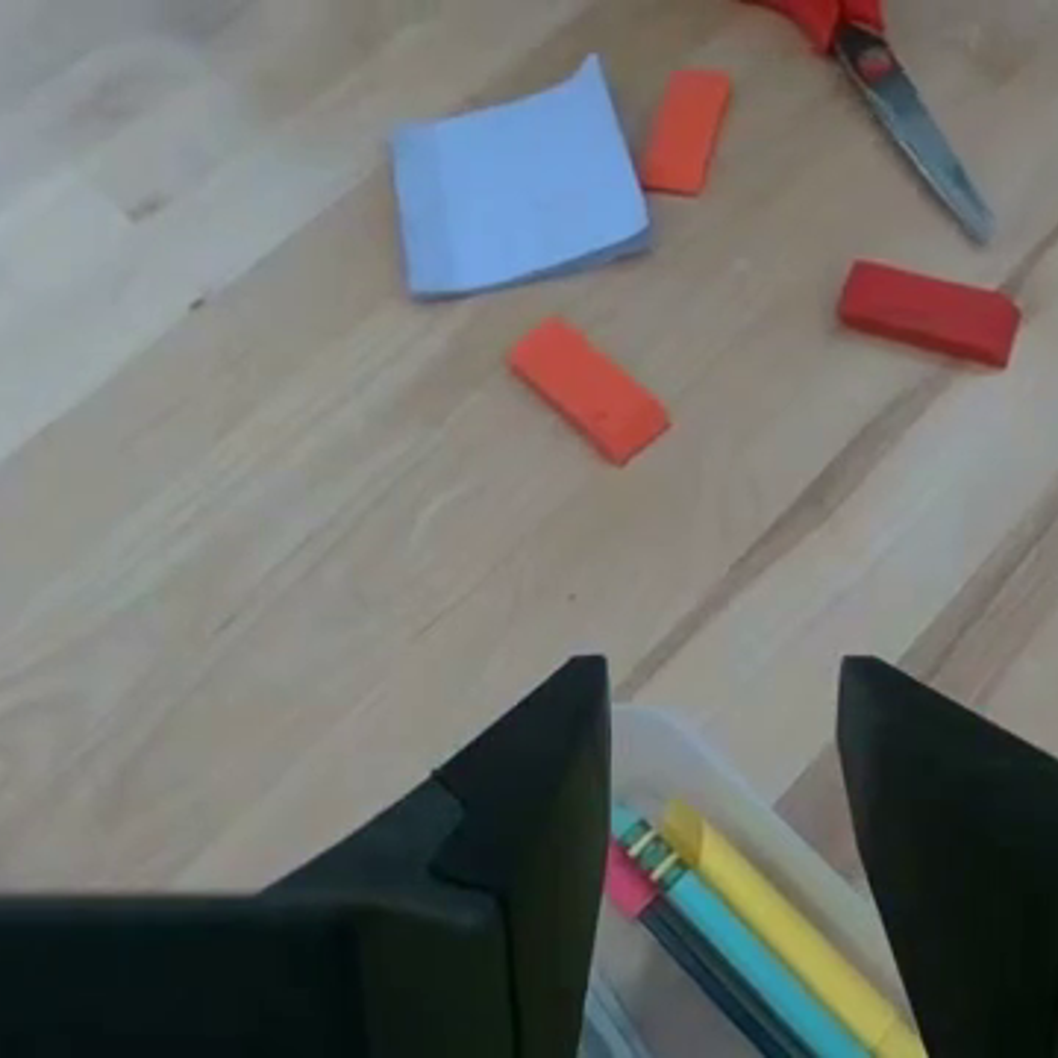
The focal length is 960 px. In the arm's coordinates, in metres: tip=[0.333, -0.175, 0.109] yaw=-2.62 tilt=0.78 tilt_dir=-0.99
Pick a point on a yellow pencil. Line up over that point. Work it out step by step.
Yellow pencil: at (747, 894)
Going straight down, the gripper lands at: (717, 832)
Gap right in the picture: about 0.006 m
Gap up in the picture: about -0.012 m
Picture right, in the arm's axes = (cos(yaw), sin(yaw)) = (cos(-2.62), sin(-2.62)) = (-0.867, -0.498)
Picture up, in the arm's axes = (-sin(yaw), cos(yaw)) = (0.498, -0.867)
Move = gap right * picture right + gap up * picture up = 0.006 * (-0.867, -0.498) + (-0.012) * (0.498, -0.867) = (-0.011, 0.007) m
Target = tip + move = (0.333, -0.175) + (-0.011, 0.007) = (0.322, -0.168) m
Length of the move = sqrt((-0.011)^2 + 0.007^2) = 0.013 m
Lined up before moving (within 0.02 m)? 0.013 < 0.02, so yes
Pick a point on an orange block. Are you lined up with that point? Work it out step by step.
Orange block: at (612, 409)
Going straight down, the gripper lands at: (717, 832)
Gap right in the picture: about -0.026 m
Gap up in the picture: about 0.114 m
Picture right, in the arm's axes = (cos(yaw), sin(yaw)) = (cos(-2.62), sin(-2.62)) = (-0.867, -0.498)
Picture up, in the arm's axes = (-sin(yaw), cos(yaw)) = (0.498, -0.867)
Move = gap right * picture right + gap up * picture up = -0.026 * (-0.867, -0.498) + 0.114 * (0.498, -0.867) = (0.079, -0.086) m
Target = tip + move = (0.333, -0.175) + (0.079, -0.086) = (0.412, -0.261) m
Length of the move = sqrt(0.079^2 + (-0.086)^2) = 0.117 m
Lined up (within 0.02 m)? 0.117 >= 0.02, so no
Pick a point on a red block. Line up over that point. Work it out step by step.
Red block: at (950, 318)
Going straight down, the gripper lands at: (717, 832)
Gap right in the picture: about 0.069 m
Gap up in the picture: about 0.139 m
Picture right, in the arm's axes = (cos(yaw), sin(yaw)) = (cos(-2.62), sin(-2.62)) = (-0.867, -0.498)
Picture up, in the arm's axes = (-sin(yaw), cos(yaw)) = (0.498, -0.867)
Move = gap right * picture right + gap up * picture up = 0.069 * (-0.867, -0.498) + 0.139 * (0.498, -0.867) = (0.009, -0.155) m
Target = tip + move = (0.333, -0.175) + (0.009, -0.155) = (0.342, -0.330) m
Length of the move = sqrt(0.009^2 + (-0.155)^2) = 0.155 m
Lined up before moving (within 0.02 m)? 0.155 >= 0.02, so no
